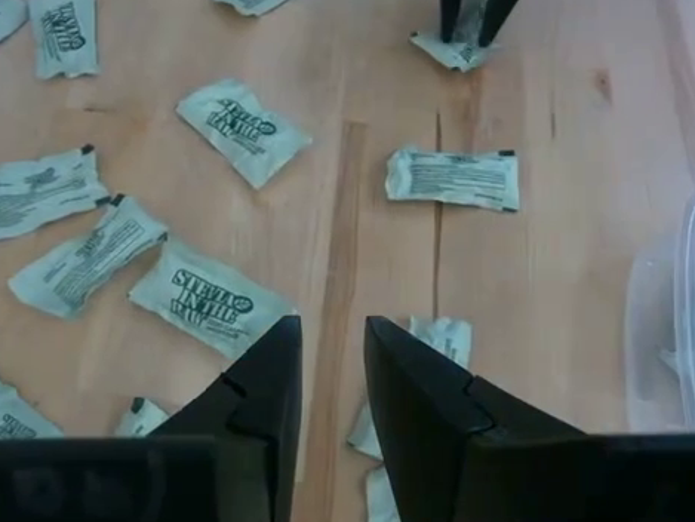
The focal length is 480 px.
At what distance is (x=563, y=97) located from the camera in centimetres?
24.9

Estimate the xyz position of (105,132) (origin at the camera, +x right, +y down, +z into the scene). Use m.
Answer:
(-0.109, -0.058, 0.208)

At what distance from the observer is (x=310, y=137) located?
221 millimetres

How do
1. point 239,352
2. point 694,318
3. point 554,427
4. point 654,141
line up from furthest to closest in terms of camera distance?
1. point 654,141
2. point 694,318
3. point 239,352
4. point 554,427

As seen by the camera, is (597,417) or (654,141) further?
(654,141)

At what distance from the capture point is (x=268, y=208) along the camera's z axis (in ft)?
0.671

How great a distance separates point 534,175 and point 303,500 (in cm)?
16.9

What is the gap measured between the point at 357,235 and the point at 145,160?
0.324ft

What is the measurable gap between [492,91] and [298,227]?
0.122 m

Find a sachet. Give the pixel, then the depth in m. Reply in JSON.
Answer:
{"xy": [208, 298], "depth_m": 0.181}

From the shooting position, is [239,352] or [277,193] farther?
[277,193]

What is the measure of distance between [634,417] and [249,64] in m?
0.223

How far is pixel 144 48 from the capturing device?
22.8cm

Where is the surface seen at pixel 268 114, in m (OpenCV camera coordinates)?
(-0.036, -0.067, 0.219)

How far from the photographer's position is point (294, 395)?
0.236ft

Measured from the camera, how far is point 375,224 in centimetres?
20.8

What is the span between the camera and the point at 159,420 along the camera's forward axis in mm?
164

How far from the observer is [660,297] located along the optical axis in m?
0.211
